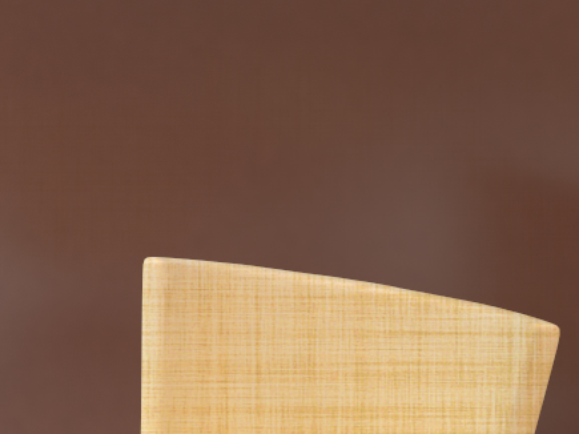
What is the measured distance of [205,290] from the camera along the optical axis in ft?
7.07

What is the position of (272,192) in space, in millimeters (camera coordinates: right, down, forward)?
(-45, -62, 3042)

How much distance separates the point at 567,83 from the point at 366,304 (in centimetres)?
84

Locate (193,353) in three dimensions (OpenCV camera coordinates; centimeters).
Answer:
(-18, 25, 215)

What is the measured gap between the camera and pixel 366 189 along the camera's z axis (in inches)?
116

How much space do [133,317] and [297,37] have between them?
90cm

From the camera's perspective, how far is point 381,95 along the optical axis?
9.48ft

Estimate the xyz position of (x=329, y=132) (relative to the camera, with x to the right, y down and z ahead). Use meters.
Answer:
(0.10, -0.21, 2.96)

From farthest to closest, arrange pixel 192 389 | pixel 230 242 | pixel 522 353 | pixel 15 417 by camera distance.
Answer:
pixel 15 417 > pixel 230 242 > pixel 192 389 > pixel 522 353

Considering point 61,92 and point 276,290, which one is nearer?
point 276,290

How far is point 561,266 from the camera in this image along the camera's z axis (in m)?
2.77

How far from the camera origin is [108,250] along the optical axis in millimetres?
3239

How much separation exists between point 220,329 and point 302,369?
175 millimetres

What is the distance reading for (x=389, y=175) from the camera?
2.91m

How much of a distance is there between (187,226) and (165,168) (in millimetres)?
166

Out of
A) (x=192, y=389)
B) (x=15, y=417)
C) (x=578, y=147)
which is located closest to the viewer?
(x=192, y=389)

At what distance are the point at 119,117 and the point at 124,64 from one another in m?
0.14

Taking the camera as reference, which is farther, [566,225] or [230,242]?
[230,242]

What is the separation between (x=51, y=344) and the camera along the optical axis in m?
3.35

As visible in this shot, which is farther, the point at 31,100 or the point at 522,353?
the point at 31,100

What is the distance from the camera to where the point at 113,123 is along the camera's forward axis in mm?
3168

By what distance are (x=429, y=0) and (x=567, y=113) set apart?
0.41m

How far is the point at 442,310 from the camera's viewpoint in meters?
2.11
